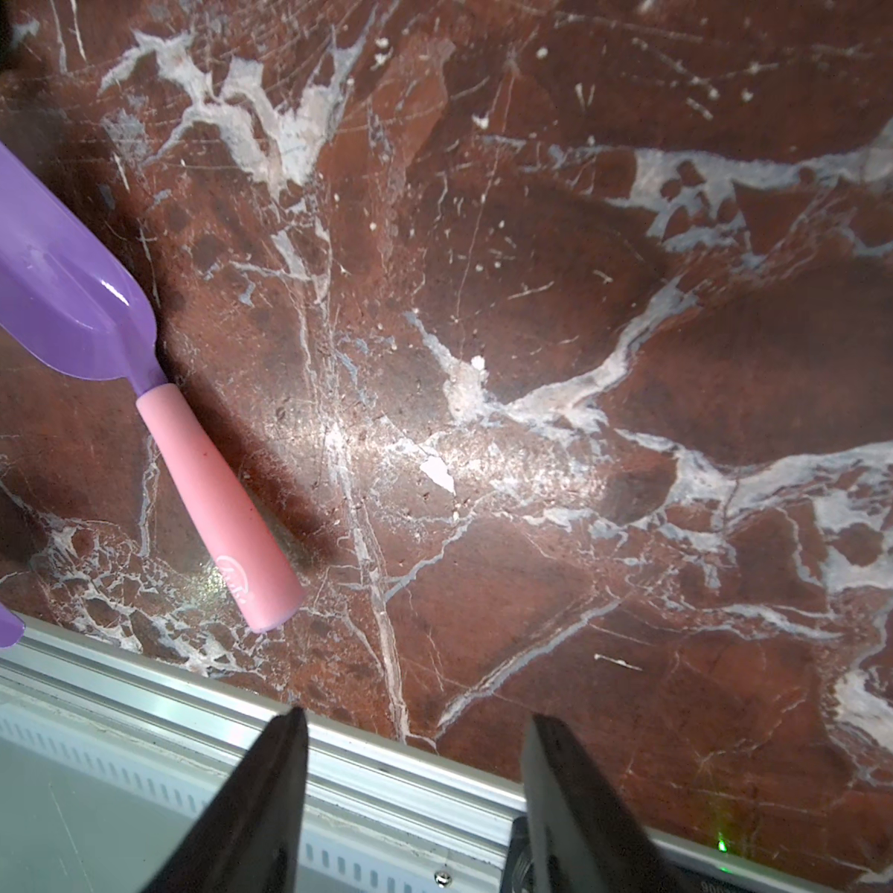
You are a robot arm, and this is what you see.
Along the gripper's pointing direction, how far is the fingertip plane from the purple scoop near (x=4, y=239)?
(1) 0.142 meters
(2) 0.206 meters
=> 1
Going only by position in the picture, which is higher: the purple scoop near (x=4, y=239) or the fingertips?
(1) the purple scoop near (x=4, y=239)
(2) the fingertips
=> 1
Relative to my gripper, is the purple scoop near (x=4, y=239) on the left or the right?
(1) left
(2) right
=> 1
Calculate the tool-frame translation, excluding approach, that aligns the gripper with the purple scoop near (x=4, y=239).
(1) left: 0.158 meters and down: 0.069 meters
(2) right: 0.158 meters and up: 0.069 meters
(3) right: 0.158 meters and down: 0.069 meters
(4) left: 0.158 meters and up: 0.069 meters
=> 4
